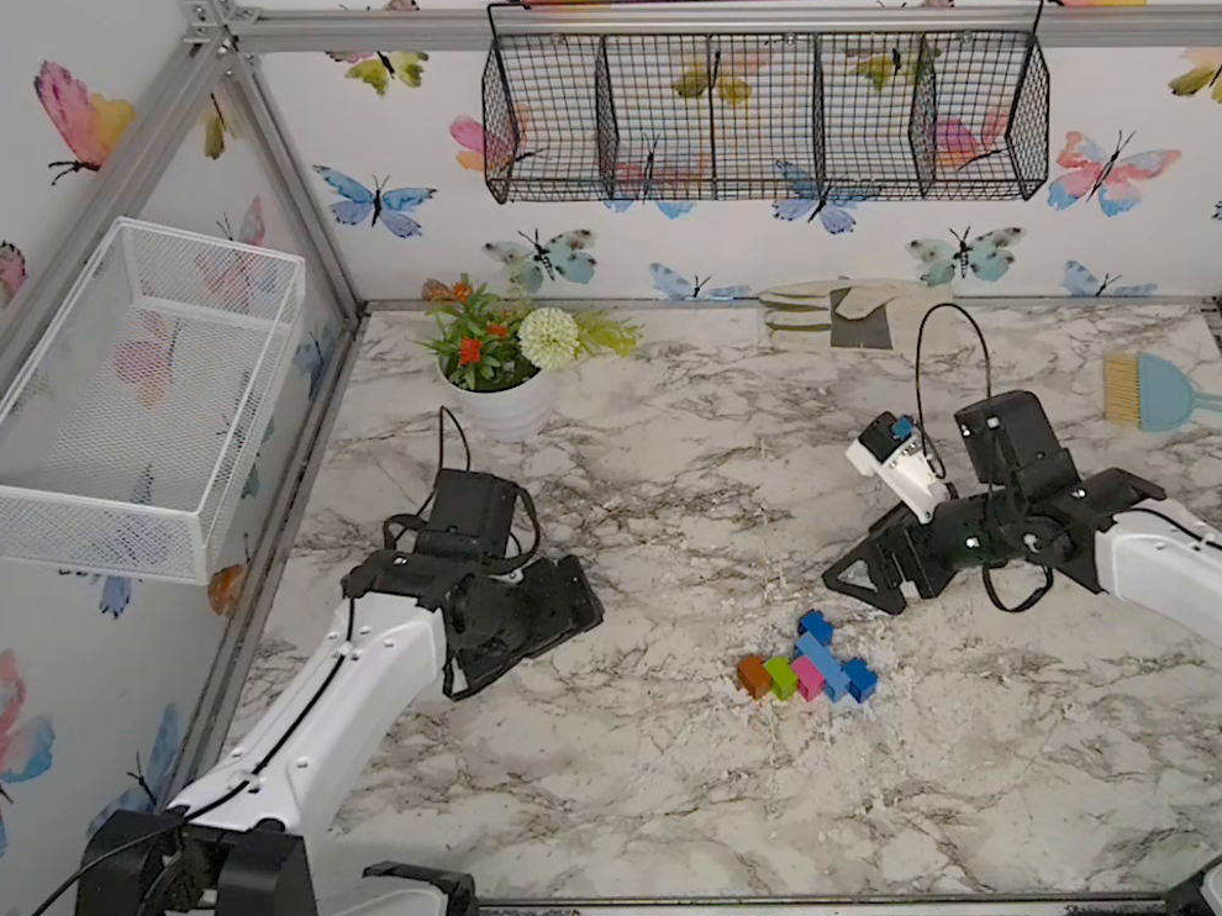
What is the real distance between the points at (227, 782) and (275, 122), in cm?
81.7
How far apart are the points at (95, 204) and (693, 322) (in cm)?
66.6
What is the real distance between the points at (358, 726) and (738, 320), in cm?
79.9
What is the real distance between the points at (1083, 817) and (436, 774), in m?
0.588
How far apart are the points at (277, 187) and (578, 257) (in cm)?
36.0
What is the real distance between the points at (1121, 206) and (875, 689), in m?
0.677
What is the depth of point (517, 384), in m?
1.010
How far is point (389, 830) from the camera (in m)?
0.830
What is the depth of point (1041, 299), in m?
1.268
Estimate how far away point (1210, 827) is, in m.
0.828
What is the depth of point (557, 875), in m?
0.805
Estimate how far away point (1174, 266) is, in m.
1.223
